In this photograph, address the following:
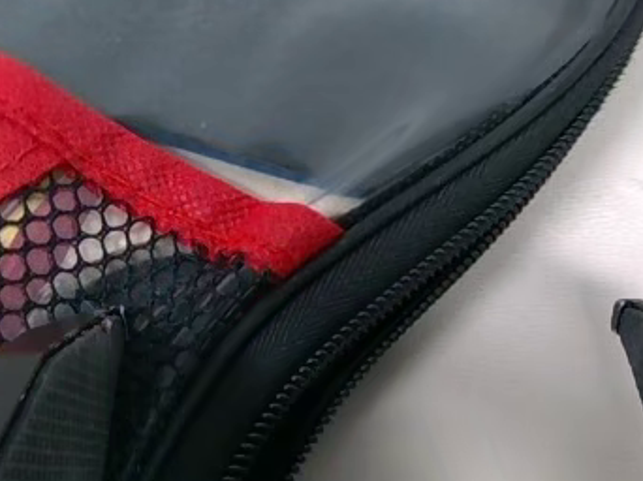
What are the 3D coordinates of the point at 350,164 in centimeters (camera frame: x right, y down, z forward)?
(0.4, -1.1, 11.3)

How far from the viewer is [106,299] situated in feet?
0.333

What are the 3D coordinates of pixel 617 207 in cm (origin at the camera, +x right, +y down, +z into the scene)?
(5.0, -0.5, 12.6)

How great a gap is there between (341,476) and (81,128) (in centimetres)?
6.5

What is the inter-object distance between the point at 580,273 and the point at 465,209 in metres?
0.029

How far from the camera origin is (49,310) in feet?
0.336

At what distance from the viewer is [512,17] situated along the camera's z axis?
0.398ft

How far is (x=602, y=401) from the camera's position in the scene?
11.3 centimetres

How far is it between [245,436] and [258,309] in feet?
0.055

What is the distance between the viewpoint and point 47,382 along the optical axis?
7.3 cm

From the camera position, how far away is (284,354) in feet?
0.318

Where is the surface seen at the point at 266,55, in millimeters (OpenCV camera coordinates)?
(-9, -30, 124)

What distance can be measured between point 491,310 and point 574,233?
20 millimetres

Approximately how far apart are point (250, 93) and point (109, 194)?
3.0 centimetres

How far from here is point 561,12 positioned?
12.3 cm

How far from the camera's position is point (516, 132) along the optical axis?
0.109 meters

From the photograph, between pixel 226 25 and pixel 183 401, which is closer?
pixel 183 401

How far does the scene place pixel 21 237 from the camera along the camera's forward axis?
0.351 feet

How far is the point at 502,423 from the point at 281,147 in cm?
5.4
